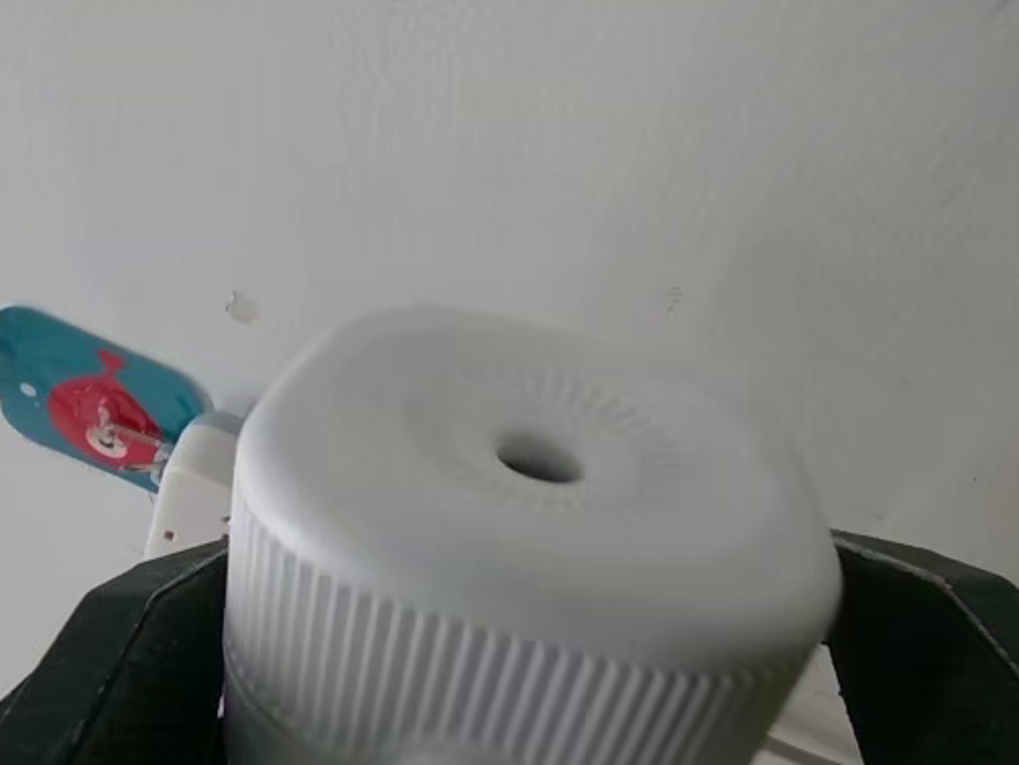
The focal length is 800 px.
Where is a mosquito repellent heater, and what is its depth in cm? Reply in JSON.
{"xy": [529, 605], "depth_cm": 6.4}
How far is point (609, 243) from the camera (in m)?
0.20
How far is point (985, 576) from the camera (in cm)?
7.6
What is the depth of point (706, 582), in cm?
6.7
